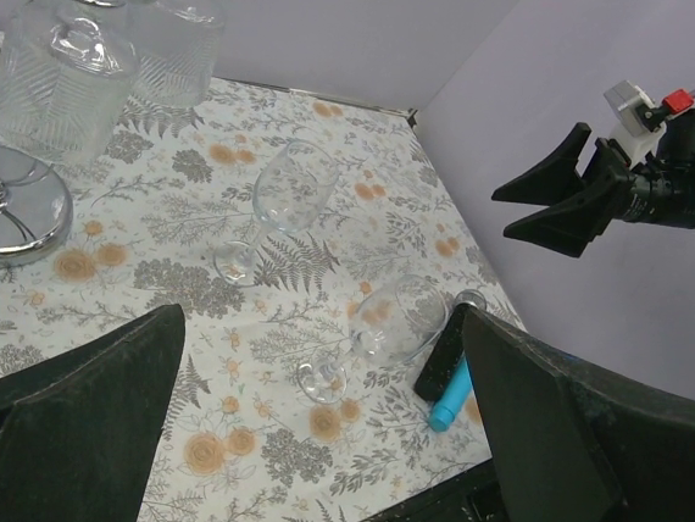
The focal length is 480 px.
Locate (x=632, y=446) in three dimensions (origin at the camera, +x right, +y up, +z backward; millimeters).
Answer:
(41, -27, -70)

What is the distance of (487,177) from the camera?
1.011 meters

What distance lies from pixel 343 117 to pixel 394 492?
685 millimetres

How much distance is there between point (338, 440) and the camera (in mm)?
553

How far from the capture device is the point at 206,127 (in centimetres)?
72.2

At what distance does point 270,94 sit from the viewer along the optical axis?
86.2cm

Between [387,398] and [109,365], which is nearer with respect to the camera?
[109,365]

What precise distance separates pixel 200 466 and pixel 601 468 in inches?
17.75

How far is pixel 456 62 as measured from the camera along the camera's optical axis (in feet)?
3.459

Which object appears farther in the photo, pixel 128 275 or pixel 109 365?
pixel 128 275

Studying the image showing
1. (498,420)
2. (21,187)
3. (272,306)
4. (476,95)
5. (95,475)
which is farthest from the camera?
(476,95)

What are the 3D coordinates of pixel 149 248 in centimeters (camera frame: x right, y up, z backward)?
(-23.3, 1.5, -55.3)

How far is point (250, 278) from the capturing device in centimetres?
61.0

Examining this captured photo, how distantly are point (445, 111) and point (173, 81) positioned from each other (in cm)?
86.1

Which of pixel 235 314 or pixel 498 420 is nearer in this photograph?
pixel 498 420

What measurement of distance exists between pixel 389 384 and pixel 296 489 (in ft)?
0.647

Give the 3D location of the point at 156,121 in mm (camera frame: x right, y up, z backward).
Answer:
(-273, 200, -671)

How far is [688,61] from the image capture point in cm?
73.7

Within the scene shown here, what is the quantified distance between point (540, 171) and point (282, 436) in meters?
0.413

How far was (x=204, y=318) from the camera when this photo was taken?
544 millimetres

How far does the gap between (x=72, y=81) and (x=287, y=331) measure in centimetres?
40.0

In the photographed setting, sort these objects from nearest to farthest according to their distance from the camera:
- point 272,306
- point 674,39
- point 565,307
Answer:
point 272,306 → point 674,39 → point 565,307

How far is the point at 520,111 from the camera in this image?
3.140 ft
